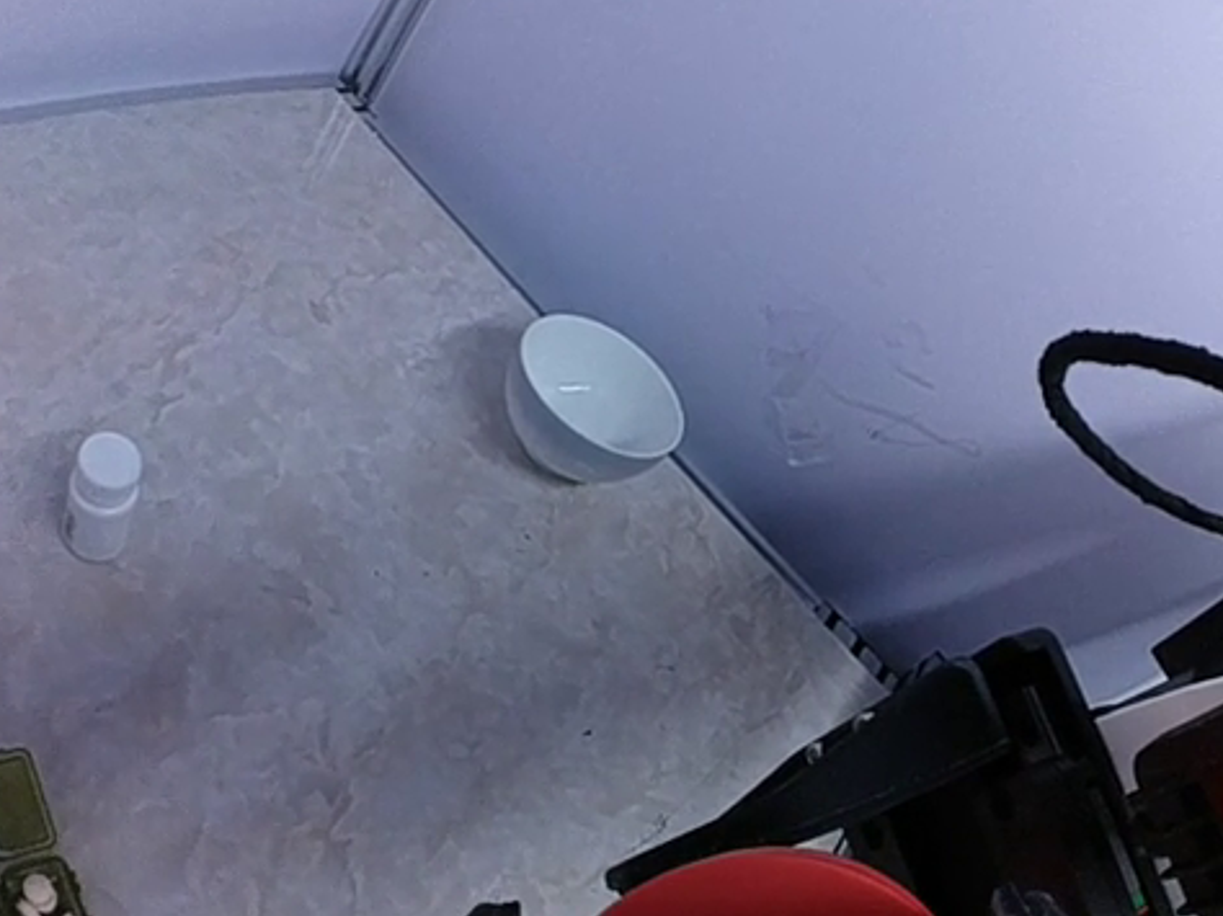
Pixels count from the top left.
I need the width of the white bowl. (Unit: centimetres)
11.4
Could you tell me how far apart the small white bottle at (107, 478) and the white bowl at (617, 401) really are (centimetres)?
34.6
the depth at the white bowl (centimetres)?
60.4
